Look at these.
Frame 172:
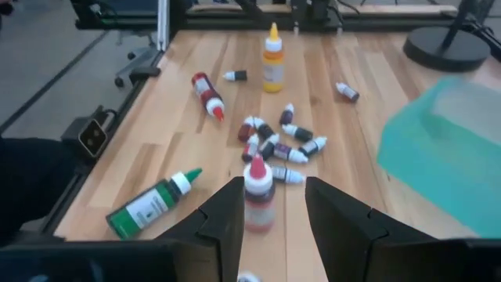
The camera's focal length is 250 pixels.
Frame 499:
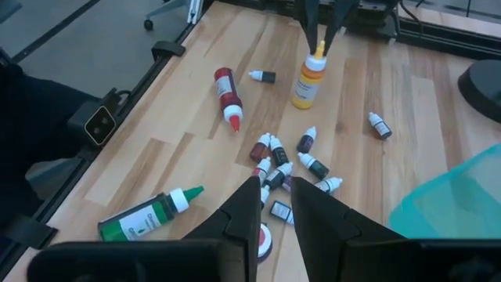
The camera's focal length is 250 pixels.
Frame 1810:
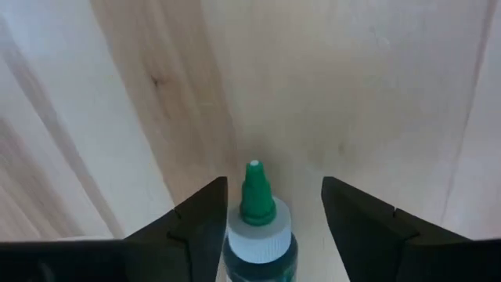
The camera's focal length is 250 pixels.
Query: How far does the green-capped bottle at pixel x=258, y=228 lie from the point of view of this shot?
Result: 9.7cm
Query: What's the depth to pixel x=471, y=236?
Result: 13.0cm
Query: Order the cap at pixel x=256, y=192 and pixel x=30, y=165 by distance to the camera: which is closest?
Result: the cap at pixel x=256, y=192
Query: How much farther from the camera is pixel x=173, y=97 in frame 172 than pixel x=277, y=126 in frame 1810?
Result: 36.5cm
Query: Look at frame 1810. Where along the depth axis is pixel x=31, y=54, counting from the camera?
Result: 9.8cm
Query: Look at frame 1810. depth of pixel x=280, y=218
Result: 10.0cm
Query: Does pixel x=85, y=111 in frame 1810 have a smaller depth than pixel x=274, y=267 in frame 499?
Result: yes
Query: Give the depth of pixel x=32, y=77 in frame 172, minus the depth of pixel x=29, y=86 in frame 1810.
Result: 193.9cm
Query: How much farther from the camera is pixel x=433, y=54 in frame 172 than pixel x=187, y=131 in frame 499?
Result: 11.4cm
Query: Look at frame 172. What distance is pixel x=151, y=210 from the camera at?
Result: 28.8cm
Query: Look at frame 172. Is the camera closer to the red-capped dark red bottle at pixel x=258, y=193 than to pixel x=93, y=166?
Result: yes
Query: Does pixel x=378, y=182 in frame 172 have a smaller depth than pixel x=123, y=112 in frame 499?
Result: yes
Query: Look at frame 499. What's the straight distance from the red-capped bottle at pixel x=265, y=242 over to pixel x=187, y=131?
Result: 22.7cm
